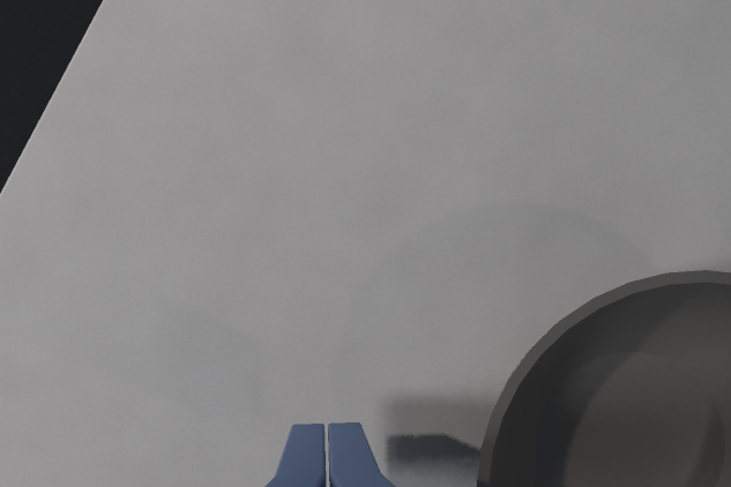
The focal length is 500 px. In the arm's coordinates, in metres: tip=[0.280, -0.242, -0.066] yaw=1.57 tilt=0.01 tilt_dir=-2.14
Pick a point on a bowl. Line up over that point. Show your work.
Bowl: at (624, 434)
Where the gripper would land: (327, 427)
Error right in the image ≈ 0.091 m
Error up in the image ≈ -0.004 m
Image right, in the arm's axes = (cos(yaw), sin(yaw)) = (cos(1.57), sin(1.57)) = (0.001, 1.000)
Image up, in the arm's axes = (-sin(yaw), cos(yaw)) = (-1.000, 0.001)
Move = error right × image right + error up × image up = 0.091 × (0.001, 1.000) + (-0.004) × (-1.000, 0.001) = (0.004, 0.091) m
New position = tip + move = (0.280, -0.242) + (0.004, 0.091) = (0.284, -0.151) m
Distance to move = √(0.004² + 0.091²) = 0.091 m
Lined up before moving (within 0.02 m)? 0.091 ≥ 0.02, so no
